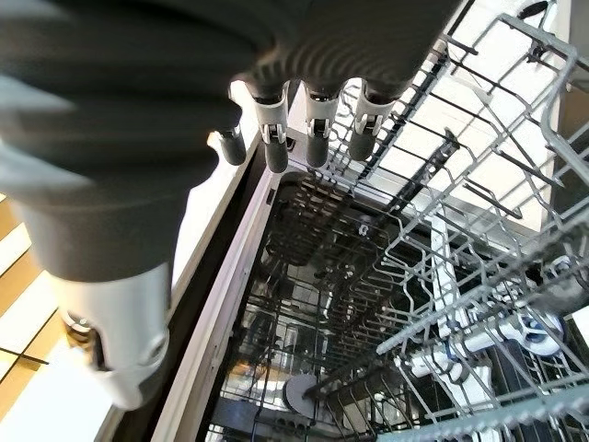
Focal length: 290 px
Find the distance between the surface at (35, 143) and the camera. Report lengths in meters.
Its depth is about 0.044 meters.
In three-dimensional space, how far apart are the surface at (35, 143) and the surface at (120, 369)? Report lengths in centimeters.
Around 5.6 centimeters.
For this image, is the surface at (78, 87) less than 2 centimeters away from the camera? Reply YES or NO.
NO.
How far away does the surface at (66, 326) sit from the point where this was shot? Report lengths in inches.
The camera is 2.6 inches from the surface at (66, 326).
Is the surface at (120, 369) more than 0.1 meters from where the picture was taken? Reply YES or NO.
NO.
